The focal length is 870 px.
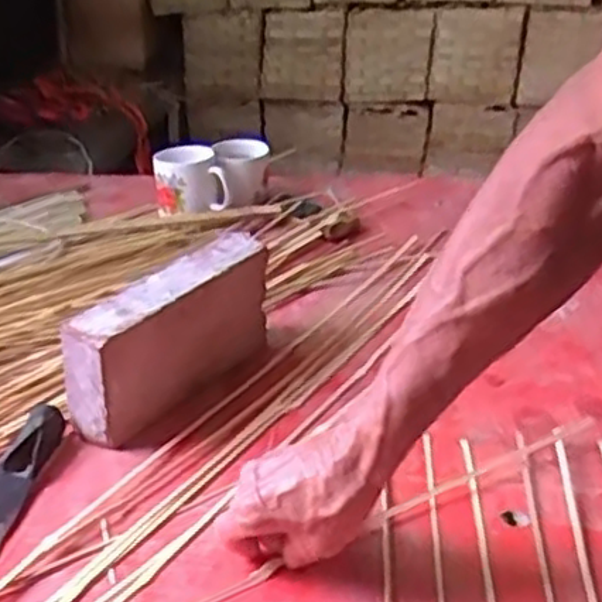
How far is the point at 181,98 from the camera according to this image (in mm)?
1882

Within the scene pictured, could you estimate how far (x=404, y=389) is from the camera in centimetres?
52.8

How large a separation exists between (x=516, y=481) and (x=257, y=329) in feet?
0.888

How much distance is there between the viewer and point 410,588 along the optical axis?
61.2cm

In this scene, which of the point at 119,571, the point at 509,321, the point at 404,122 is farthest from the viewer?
the point at 404,122

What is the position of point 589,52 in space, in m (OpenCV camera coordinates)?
(0.582, -0.507, 1.932)

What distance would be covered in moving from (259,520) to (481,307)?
0.197 m

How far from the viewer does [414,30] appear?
1.921 meters

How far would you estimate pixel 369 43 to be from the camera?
1930 mm

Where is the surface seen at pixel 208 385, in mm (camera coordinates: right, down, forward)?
(-86, 78, 796)

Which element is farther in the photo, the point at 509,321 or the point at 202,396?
the point at 202,396

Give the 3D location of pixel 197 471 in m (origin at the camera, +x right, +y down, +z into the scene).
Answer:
(-0.085, 0.139, 0.700)

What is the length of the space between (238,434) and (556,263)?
0.342 metres

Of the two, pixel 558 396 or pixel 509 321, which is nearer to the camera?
pixel 509 321

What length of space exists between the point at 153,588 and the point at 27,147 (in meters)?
1.075

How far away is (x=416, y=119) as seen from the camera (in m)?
1.994

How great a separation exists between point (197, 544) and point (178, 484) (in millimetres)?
70

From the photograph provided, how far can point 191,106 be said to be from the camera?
1.914 meters

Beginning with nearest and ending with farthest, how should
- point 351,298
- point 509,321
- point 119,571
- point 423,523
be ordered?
point 509,321 → point 119,571 → point 423,523 → point 351,298

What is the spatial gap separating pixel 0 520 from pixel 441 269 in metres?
0.372

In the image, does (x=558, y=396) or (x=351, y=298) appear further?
(x=351, y=298)

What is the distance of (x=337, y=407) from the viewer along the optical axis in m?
0.797

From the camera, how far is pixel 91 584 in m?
0.587
